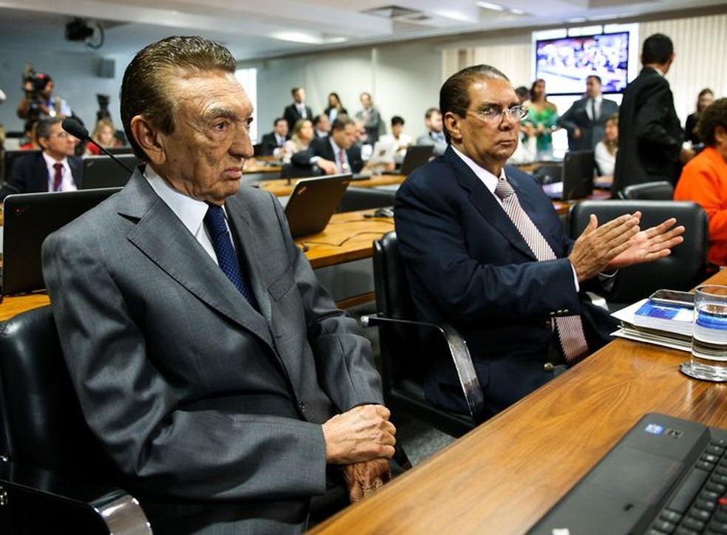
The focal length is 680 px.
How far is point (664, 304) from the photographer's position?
150 cm

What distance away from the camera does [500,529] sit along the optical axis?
736 millimetres

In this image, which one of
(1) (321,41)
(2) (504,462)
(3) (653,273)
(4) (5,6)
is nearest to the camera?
(2) (504,462)

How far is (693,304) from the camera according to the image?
1.50 metres

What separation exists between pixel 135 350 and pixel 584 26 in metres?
10.1

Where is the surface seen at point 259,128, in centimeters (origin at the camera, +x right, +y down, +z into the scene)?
(-240, -320, 1571)

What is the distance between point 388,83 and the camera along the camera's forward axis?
13.0 m

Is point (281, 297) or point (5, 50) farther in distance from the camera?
point (5, 50)

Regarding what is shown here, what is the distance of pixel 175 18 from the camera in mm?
10172

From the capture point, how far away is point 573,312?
1.64 metres

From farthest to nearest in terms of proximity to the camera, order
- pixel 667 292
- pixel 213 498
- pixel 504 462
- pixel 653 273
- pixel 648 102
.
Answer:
pixel 648 102 → pixel 653 273 → pixel 667 292 → pixel 213 498 → pixel 504 462

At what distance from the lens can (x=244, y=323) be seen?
1.17 meters

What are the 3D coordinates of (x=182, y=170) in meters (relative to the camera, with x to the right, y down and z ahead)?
(-0.32, -0.17, 1.20)

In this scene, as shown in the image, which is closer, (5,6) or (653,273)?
(653,273)

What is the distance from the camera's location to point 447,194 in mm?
1761

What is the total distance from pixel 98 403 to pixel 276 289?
41cm

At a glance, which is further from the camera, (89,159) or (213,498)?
(89,159)

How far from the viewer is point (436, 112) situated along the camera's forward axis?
891cm

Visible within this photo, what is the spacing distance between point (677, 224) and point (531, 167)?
12.1ft

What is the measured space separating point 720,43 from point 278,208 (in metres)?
9.29

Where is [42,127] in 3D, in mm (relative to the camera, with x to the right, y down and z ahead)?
(-2004, -874, 4250)

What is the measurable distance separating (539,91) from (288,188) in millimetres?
4404

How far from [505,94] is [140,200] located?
3.49 ft
